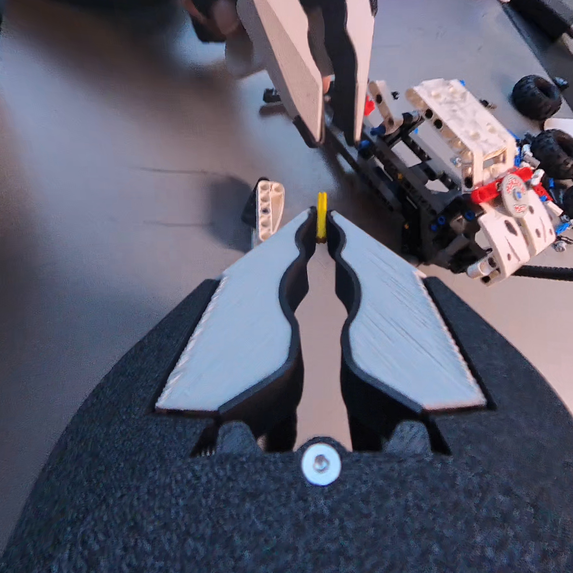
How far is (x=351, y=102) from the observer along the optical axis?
14.9cm

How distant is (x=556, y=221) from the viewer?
28.9cm

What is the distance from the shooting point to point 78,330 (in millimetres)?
170

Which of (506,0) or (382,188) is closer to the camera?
(382,188)

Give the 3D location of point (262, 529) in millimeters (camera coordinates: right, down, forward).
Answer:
(-3, 32, 50)

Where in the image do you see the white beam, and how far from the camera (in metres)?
[266,206], 0.185 metres

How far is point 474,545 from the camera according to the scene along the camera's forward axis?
0.149 ft

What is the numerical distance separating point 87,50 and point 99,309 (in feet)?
0.578

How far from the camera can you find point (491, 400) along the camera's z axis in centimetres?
6.4

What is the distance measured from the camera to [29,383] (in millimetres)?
160

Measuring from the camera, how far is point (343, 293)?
0.357ft

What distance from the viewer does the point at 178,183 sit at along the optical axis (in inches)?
8.10

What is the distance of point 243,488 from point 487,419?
0.144ft

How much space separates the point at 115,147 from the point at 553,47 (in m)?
0.631

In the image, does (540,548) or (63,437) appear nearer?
(540,548)

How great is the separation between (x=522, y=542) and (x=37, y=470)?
0.168 meters

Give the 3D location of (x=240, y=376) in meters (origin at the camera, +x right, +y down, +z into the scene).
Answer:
(-0.008, 0.018, 0.073)

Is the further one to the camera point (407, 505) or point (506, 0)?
point (506, 0)

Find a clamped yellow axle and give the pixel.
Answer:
[321, 214]
